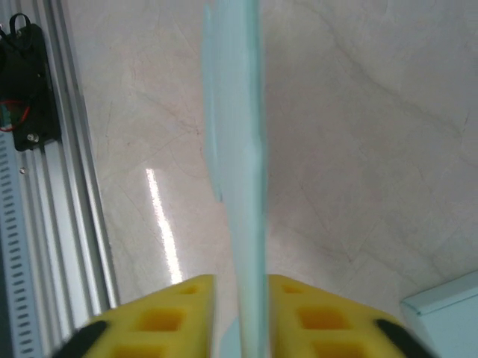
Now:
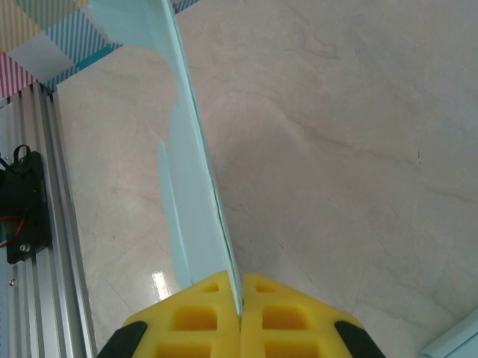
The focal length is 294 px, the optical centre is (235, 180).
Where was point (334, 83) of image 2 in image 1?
[400, 12]
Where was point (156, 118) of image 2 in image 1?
[182, 11]
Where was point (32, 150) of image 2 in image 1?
[31, 22]
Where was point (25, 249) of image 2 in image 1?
[33, 139]
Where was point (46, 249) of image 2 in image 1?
[55, 142]
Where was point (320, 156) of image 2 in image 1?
[362, 101]
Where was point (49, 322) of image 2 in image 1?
[63, 215]
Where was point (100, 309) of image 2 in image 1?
[113, 212]
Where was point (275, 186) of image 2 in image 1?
[307, 123]
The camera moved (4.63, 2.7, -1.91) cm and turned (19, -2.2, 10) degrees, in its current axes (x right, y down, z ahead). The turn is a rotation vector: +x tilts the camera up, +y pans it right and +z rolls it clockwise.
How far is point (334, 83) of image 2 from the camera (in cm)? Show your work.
Same point in image 1: (400, 12)
Lens distortion: small
Without the rotation = (400, 12) rotated by (-19, 2.2, -10) degrees = (372, 99)
Disparity in x = 372 - 334 = 38 px
Pixels from centre = 372 - 235 = 137 px
Depth = (focal length * move right - pixels from centre * move ahead) / disparity = (294 * 4.63 - 137 * (-1.91)) / 38 = (1361.22 - (-261.67)) / 38 = 1622.89 / 38 = 42.7 cm
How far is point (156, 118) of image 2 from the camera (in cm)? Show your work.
Same point in image 1: (182, 11)
Lens distortion: small
Without the rotation = (182, 11) rotated by (-19, 2.2, -10) degrees = (182, 133)
Disparity in x = 182 - 156 = 26 px
Pixels from centre = 182 - 235 = -53 px
Depth = (focal length * move right - pixels from centre * move ahead) / disparity = (294 * 4.63 - (-53) * (-1.91)) / 26 = (1361.22 - 101.23) / 26 = 1259.99 / 26 = 48.5 cm
